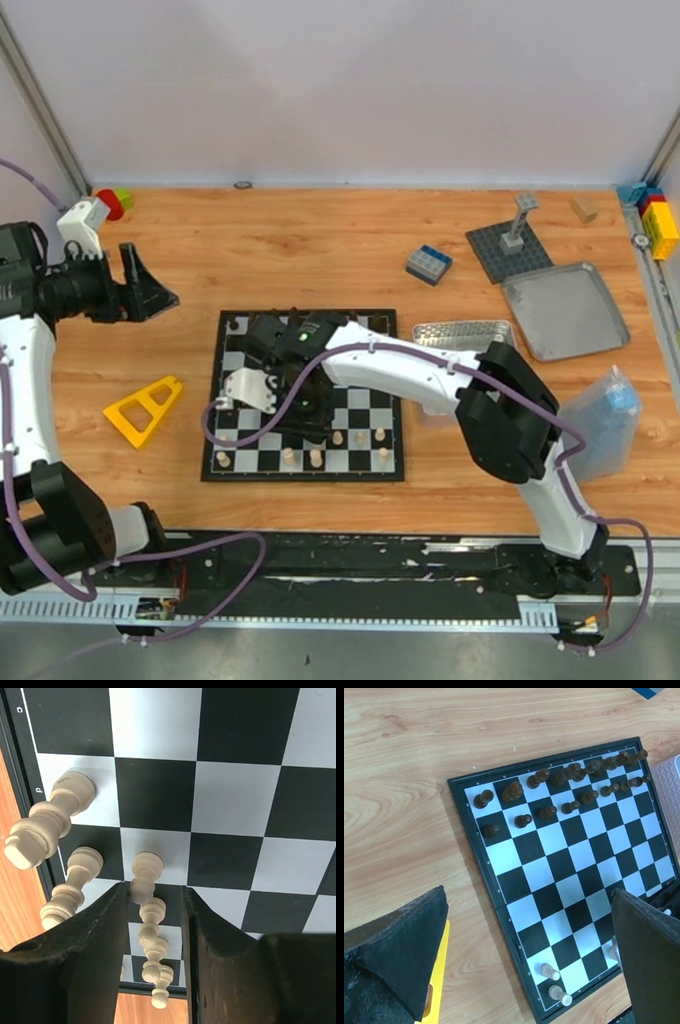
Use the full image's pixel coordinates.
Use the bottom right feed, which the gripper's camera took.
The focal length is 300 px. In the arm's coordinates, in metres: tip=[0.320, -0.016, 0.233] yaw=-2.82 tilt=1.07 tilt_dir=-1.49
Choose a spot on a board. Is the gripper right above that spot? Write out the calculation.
Board: at (559, 863)
Spot straight below the gripper: (452, 895)
Offset right in the picture ≈ 0.132 m
Offset up in the picture ≈ 0.042 m
Picture right, in the arm's axes = (cos(yaw), sin(yaw)) = (cos(-2.82), sin(-2.82)) = (-0.949, -0.316)
Picture up, in the arm's axes = (-sin(yaw), cos(yaw)) = (0.316, -0.949)
Move = offset right × picture right + offset up × picture up = 0.132 × (-0.949, -0.316) + 0.042 × (0.316, -0.949) = (-0.112, -0.082) m
New position = tip + move = (0.320, -0.016) + (-0.112, -0.082) = (0.208, -0.098) m
Distance to move = √((-0.112)² + (-0.082)²) = 0.139 m
Lined up (within 0.02 m)? 0.139 ≥ 0.02, so no
